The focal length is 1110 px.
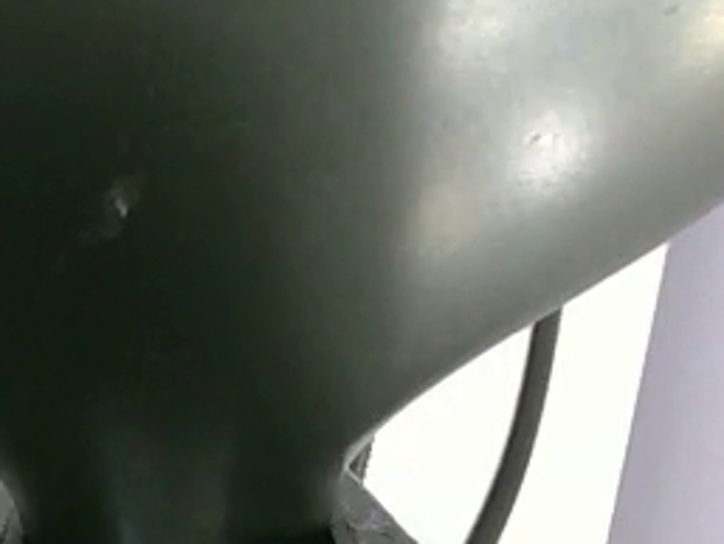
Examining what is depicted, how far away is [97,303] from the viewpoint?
0.081 meters

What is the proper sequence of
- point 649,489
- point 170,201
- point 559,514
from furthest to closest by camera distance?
point 649,489, point 559,514, point 170,201

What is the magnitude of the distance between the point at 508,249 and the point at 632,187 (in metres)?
0.010

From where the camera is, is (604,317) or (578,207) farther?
(604,317)

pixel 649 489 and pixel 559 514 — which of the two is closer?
pixel 559 514

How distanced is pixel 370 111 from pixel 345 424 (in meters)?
0.036

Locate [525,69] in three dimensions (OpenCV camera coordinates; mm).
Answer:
(10, -13, 76)

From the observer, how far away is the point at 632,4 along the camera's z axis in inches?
2.96

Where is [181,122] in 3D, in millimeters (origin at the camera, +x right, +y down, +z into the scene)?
(-12, -10, 72)

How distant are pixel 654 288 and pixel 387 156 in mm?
806

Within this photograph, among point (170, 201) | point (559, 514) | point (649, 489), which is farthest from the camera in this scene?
point (649, 489)

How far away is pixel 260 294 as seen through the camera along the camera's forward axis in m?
0.083

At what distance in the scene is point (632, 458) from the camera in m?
0.884

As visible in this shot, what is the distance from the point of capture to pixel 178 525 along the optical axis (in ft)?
0.335

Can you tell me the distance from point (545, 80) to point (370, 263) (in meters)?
0.018

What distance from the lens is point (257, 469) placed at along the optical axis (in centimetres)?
10.0

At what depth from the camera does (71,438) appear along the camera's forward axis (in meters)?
0.092

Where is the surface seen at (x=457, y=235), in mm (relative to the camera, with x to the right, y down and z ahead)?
(7, -3, 84)

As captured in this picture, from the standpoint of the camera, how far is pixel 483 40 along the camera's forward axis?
0.241ft

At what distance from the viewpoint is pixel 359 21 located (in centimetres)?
7.0

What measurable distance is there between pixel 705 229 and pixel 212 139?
886mm

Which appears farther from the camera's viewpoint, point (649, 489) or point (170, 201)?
point (649, 489)

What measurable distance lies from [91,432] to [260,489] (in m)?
0.019
